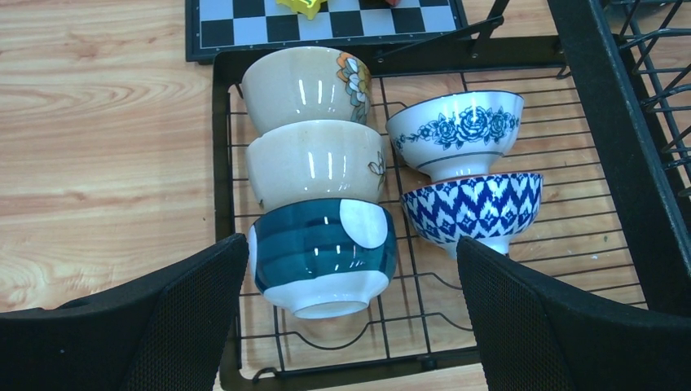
Compute the depth of pixel (542,147) in camera coordinates. Tell me briefly.
=> Close to 382 mm.
I want to know how far pixel (458,129) is from pixel (128,30). Tell me briefly.
=> I get 389 mm.
Quick one: depth of pixel (458,129)? Tell me briefly.
=> Estimated at 264 mm.
From the camera, how far is pixel (361,64)? Tell me briefly.
=> It's 285 mm away.
Camera distance of pixel (236,156)? Tell me briefly.
=> Close to 364 mm.
